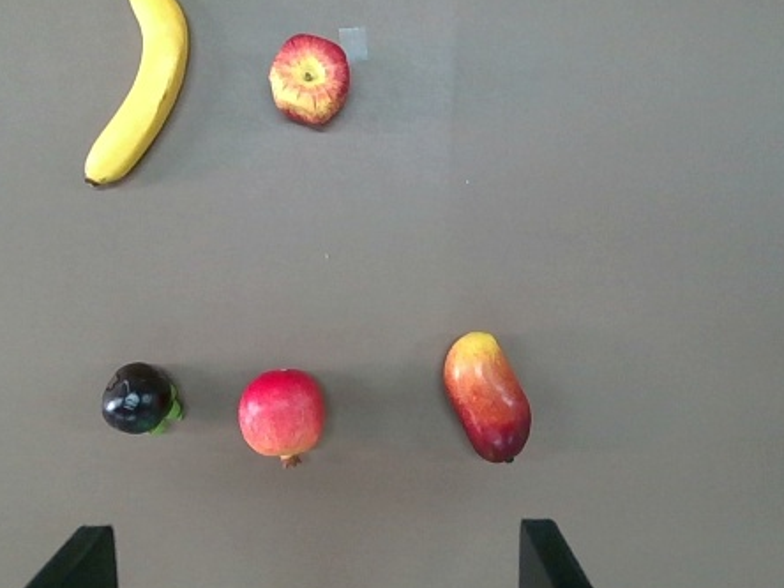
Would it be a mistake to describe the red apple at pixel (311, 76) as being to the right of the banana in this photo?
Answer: no
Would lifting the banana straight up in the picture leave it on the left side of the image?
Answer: yes
